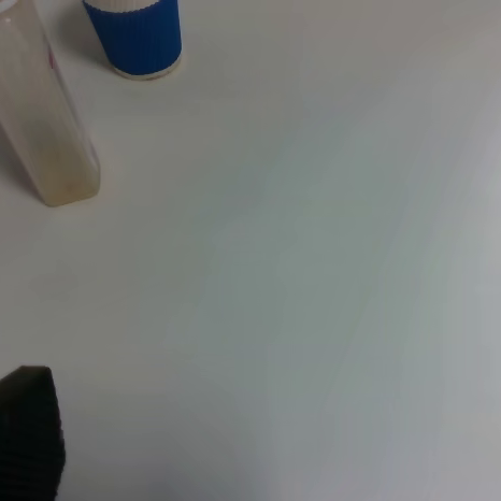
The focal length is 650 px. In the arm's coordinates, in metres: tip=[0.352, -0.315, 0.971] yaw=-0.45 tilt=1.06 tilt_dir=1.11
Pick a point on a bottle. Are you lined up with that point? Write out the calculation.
Bottle: at (40, 108)
Spot straight below the gripper: below the picture
Error right in the picture ≈ -0.144 m
Error up in the picture ≈ 0.238 m
Picture right, in the arm's axes = (cos(yaw), sin(yaw)) = (cos(-0.45), sin(-0.45)) = (0.900, -0.435)
Picture up, in the arm's axes = (-sin(yaw), cos(yaw)) = (0.435, 0.900)
Move = error right × picture right + error up × picture up = -0.144 × (0.900, -0.435) + 0.238 × (0.435, 0.900) = (-0.026, 0.277) m
New position = tip + move = (0.352, -0.315) + (-0.026, 0.277) = (0.326, -0.038) m
Distance to move = √((-0.026)² + 0.277²) = 0.278 m
Lined up (within 0.02 m)? 0.278 ≥ 0.02, so no
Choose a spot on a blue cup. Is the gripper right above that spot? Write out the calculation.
Blue cup: at (134, 34)
Spot straight below the gripper: below the picture
Error right in the picture ≈ -0.118 m
Error up in the picture ≈ 0.361 m
Picture right, in the arm's axes = (cos(yaw), sin(yaw)) = (cos(-0.45), sin(-0.45)) = (0.900, -0.435)
Picture up, in the arm's axes = (-sin(yaw), cos(yaw)) = (0.435, 0.900)
Move = error right × picture right + error up × picture up = -0.118 × (0.900, -0.435) + 0.361 × (0.435, 0.900) = (0.051, 0.376) m
New position = tip + move = (0.352, -0.315) + (0.051, 0.376) = (0.403, 0.061) m
Distance to move = √(0.051² + 0.376²) = 0.379 m
Lined up (within 0.02 m)? 0.379 ≥ 0.02, so no
